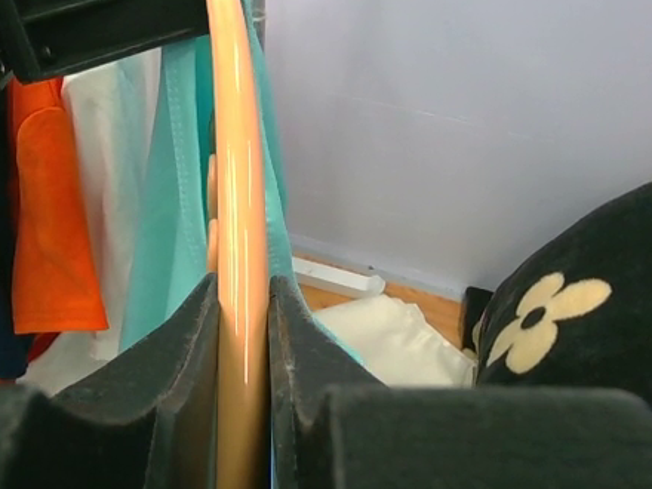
<question>Which one is more in the foreground, the spot at pixel <125, 48> or the spot at pixel <348, 466>?</question>
<answer>The spot at pixel <348, 466>.</answer>
<question>I'd like the distance from the camera to the spot at pixel <531, 214>. [mm]</question>
<answer>About 739 mm.</answer>
<question>Is the spot at pixel <428, 117> farther from the camera than the spot at pixel <228, 434>, or is it the other way around?</question>
<answer>The spot at pixel <428, 117>.</answer>
<question>What is the distance between the camera and the spot at pixel <304, 101>? [mm]</question>
<answer>About 749 mm.</answer>
<question>depth from camera for the spot at pixel <477, 74>
[mm]</question>
<answer>About 665 mm.</answer>
<question>How far are the spot at pixel <348, 466> and the spot at pixel <125, 48> from each other? [mm]</question>
<answer>About 230 mm.</answer>
